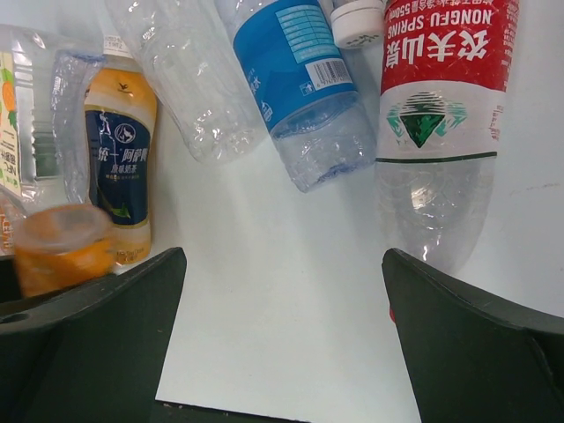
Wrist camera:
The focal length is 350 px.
To put the blue-label bottle seen at 300,79 on the opposite side of the red-label bottle seen at 436,115 in the camera's view, should it be moved right or left?
[a] right [b] left
Answer: a
Tapping the red-label bottle seen at 436,115 on its right side as the camera sees it: will that move the red-label bottle seen at 436,115 away from the blue-label bottle seen at 300,79?
[a] yes [b] no
Answer: b
